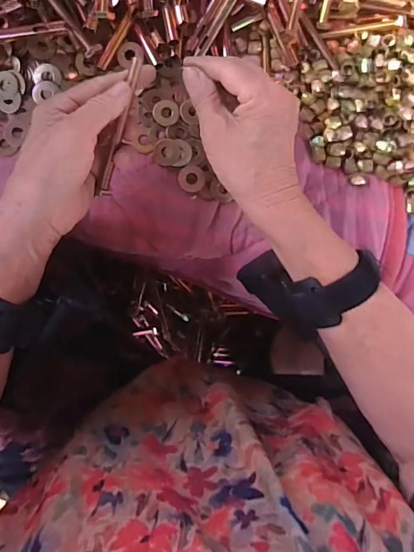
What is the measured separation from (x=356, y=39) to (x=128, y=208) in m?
0.271

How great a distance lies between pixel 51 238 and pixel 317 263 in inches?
7.08

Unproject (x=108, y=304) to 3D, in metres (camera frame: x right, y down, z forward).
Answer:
(-0.188, 0.040, 0.785)

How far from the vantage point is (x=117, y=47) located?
13.36 inches

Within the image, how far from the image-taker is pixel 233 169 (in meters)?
0.293

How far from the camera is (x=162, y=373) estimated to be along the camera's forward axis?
1.460ft

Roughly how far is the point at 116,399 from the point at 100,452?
0.068 metres

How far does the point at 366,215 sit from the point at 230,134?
176 millimetres

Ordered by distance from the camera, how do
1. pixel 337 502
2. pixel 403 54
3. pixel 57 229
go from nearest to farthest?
pixel 57 229 < pixel 337 502 < pixel 403 54

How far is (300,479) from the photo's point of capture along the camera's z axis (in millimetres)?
313

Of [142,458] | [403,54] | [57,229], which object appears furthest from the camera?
[403,54]

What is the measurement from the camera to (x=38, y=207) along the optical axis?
0.243m

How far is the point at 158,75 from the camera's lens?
1.182 feet

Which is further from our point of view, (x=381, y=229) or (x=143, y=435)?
(x=381, y=229)

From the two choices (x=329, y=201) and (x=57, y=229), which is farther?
(x=329, y=201)

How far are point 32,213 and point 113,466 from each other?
0.186m

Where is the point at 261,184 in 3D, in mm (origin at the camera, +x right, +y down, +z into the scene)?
(35, -66, 286)

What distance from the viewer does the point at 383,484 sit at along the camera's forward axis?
32.0 centimetres

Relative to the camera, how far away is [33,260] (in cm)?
27.1

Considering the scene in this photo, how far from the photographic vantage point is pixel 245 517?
288 millimetres

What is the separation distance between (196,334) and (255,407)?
1.164ft

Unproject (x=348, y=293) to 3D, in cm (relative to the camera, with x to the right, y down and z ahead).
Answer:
(9.3, 0.4, 31.3)
